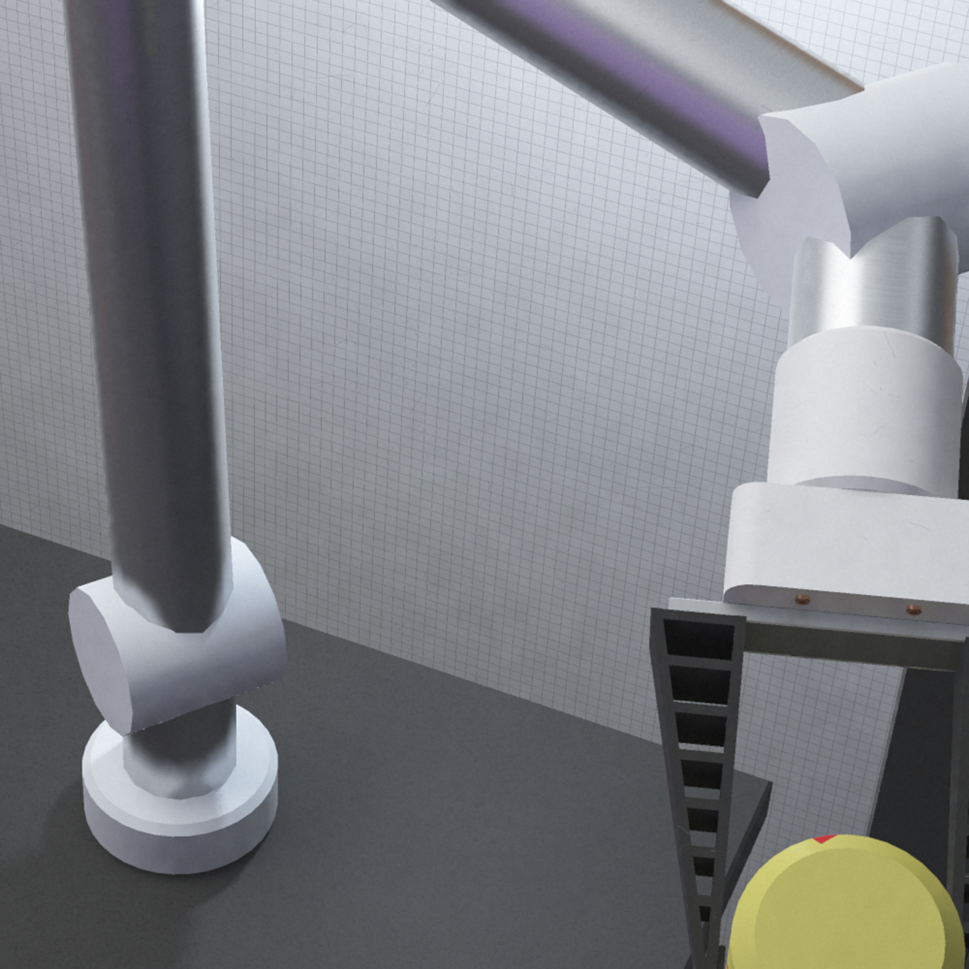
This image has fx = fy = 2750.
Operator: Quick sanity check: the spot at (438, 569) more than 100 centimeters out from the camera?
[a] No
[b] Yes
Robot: [b] Yes
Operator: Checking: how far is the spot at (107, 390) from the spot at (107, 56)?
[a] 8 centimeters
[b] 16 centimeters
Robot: [b] 16 centimeters
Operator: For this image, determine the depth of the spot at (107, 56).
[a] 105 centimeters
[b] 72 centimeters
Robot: [a] 105 centimeters
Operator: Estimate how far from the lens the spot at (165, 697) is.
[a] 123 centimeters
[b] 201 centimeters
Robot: [a] 123 centimeters
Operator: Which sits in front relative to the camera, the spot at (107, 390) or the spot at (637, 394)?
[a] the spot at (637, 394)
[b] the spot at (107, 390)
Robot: [b] the spot at (107, 390)
